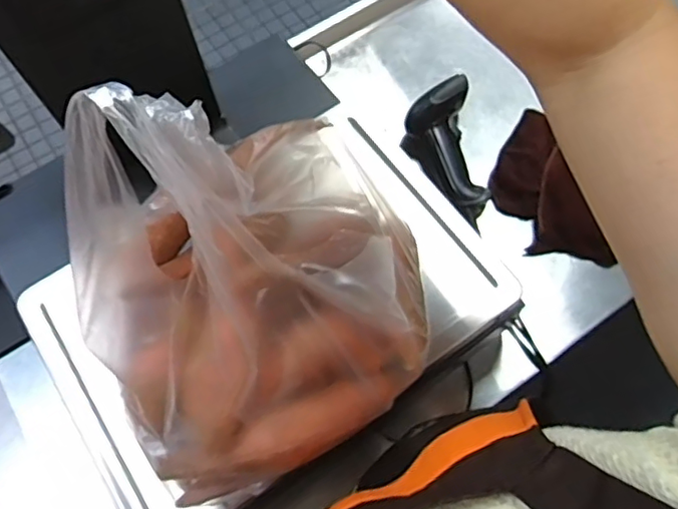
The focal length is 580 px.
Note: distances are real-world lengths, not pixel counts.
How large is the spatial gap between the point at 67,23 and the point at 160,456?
306 millimetres

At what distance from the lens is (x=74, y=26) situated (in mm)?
415

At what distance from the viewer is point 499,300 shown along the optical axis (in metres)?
0.692

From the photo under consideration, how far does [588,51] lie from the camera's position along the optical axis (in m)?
0.277

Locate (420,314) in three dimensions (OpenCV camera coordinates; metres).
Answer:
(0.057, 0.042, 0.402)

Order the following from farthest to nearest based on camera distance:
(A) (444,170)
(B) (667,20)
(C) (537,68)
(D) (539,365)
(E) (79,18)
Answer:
(A) (444,170) → (D) (539,365) → (E) (79,18) → (C) (537,68) → (B) (667,20)

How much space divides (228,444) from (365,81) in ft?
1.933

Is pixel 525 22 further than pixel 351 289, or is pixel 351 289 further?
pixel 351 289

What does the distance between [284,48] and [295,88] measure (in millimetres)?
49

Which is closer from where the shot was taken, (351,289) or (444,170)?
(351,289)

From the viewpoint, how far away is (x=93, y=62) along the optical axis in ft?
1.443

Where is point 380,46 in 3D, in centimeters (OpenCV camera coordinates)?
(5.9, -29.3, 81.3)

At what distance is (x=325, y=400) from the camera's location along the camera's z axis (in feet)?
1.202

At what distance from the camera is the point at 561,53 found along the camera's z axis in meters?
0.285

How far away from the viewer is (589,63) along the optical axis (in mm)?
278

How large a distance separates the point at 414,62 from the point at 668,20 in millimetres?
565

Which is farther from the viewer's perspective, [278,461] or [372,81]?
[372,81]

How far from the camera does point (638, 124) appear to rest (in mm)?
257

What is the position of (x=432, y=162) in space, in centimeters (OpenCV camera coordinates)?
(11.7, -11.4, 71.8)

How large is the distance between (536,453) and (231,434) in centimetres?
17.0

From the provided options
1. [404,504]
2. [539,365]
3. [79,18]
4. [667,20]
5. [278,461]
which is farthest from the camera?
[539,365]

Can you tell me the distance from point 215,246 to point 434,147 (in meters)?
0.504

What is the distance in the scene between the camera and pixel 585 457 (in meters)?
0.274
